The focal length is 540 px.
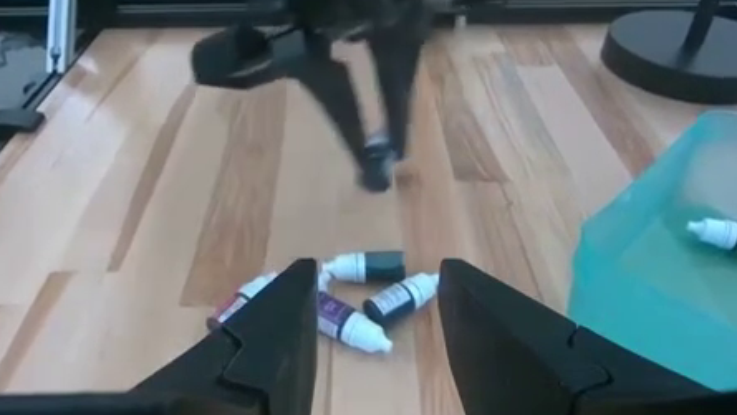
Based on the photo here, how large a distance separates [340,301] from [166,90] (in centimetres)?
31.4

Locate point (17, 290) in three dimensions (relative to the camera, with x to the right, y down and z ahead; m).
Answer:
(-0.212, 0.050, 0.310)

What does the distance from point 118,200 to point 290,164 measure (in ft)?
0.421

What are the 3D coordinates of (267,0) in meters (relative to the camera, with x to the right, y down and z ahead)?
(-0.047, -0.095, 0.241)

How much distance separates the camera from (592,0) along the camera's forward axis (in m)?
0.633

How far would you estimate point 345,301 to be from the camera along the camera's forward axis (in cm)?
31.3

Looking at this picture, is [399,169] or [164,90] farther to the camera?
[164,90]

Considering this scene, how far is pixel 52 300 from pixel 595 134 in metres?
0.416

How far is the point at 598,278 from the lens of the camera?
0.264 metres

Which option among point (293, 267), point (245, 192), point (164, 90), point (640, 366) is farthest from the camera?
point (164, 90)

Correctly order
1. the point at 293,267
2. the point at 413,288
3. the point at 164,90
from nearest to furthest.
the point at 293,267, the point at 413,288, the point at 164,90

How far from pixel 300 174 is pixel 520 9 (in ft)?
1.209

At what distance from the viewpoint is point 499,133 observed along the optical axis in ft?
1.476

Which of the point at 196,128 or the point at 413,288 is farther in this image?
the point at 196,128

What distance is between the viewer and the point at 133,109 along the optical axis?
1.533ft

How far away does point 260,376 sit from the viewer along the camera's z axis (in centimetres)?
6.2

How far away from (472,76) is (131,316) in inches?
14.81

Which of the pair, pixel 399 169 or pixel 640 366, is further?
pixel 399 169

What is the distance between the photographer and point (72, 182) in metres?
0.386

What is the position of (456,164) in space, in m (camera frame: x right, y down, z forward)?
(0.066, -0.033, 0.417)

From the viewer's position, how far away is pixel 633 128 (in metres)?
0.461

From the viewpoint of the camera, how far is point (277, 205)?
0.374 metres

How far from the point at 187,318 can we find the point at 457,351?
238 millimetres
